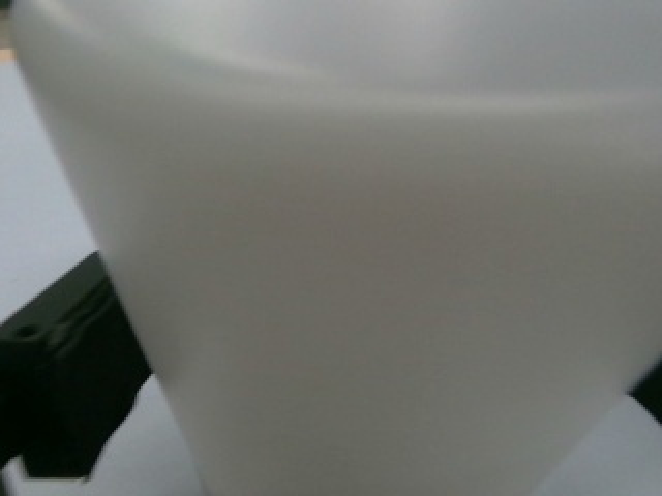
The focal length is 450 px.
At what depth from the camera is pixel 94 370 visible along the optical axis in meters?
0.07

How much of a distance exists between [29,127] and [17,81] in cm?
7.3

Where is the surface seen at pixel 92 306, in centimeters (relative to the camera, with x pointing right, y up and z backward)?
(-4.0, -1.0, -7.3)

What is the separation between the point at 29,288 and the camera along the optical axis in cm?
17.2

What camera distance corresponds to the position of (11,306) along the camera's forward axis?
0.544 feet

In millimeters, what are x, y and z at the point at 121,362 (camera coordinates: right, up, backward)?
(-37, -20, -79)

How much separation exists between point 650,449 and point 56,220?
24.2 centimetres

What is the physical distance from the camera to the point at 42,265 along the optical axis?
0.594ft

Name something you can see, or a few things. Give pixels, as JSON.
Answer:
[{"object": "cup", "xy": [402, 257]}]

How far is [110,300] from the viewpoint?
7.5cm

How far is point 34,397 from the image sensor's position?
66mm

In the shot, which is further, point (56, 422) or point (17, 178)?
point (17, 178)

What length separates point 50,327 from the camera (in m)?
0.07

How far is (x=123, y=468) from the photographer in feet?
0.41

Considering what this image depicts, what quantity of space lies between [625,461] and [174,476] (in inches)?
5.11
